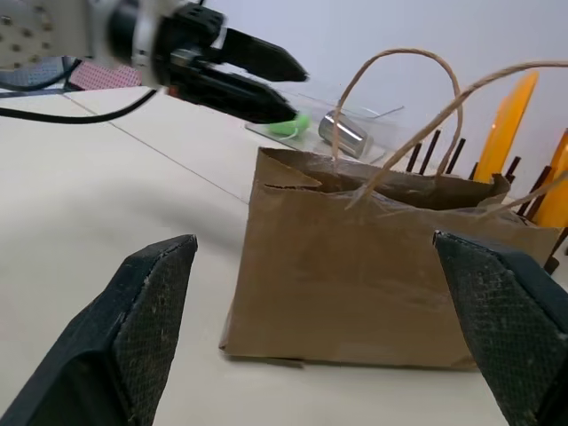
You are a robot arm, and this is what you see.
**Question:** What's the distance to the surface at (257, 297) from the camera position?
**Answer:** 0.210 metres.

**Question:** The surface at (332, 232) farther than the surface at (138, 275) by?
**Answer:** 0.119 metres.

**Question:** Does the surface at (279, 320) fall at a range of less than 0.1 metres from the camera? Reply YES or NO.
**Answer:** NO.

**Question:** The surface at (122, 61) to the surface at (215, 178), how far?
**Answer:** 0.213 metres.

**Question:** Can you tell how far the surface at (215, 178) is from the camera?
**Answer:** 0.451 metres.

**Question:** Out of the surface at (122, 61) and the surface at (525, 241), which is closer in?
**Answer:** The surface at (525, 241).

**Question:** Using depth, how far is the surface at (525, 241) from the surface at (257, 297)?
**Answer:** 0.151 metres.

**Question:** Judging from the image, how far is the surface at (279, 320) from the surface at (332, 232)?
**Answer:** 0.070 metres.

